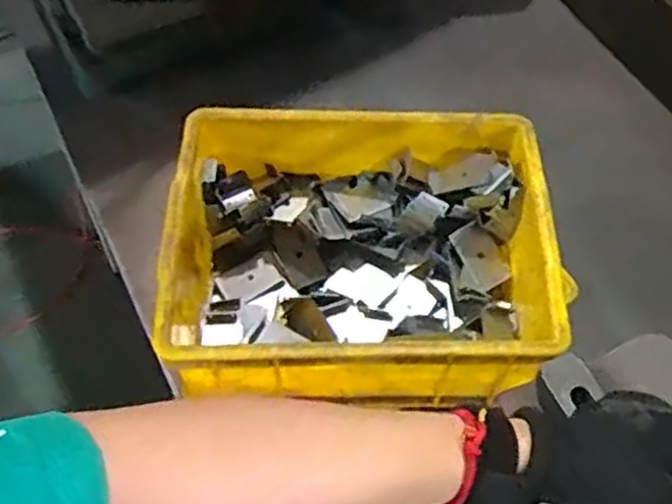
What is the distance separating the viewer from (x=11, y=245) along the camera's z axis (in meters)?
1.634

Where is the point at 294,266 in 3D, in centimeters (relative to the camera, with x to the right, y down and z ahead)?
(-4.2, 1.5, 74.8)

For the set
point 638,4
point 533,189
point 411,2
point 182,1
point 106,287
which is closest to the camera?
point 533,189

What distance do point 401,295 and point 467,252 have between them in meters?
0.077

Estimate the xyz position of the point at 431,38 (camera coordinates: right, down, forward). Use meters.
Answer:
(0.147, -0.326, 1.136)

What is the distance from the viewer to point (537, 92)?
1.260 metres

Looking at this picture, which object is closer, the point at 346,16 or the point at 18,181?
the point at 346,16

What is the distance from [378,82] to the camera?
1.148m

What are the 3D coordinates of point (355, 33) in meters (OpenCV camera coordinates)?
(0.029, -0.324, 1.106)

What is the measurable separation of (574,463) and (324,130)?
0.436 meters

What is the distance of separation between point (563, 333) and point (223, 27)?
0.685 m

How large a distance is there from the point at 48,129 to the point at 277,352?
144.1cm

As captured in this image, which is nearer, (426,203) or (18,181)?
(426,203)

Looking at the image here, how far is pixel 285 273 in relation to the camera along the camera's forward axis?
2.435ft

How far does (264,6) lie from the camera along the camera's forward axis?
1.065 m

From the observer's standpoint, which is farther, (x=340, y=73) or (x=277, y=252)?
(x=340, y=73)

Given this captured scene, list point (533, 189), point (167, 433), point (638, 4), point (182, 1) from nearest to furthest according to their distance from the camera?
point (167, 433) < point (533, 189) < point (182, 1) < point (638, 4)

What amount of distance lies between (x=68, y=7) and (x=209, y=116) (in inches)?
17.93

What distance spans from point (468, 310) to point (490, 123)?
0.598ft

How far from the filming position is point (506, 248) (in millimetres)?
729

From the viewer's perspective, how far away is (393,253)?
2.425 feet

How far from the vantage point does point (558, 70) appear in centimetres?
124.5

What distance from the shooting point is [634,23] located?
143.8 cm
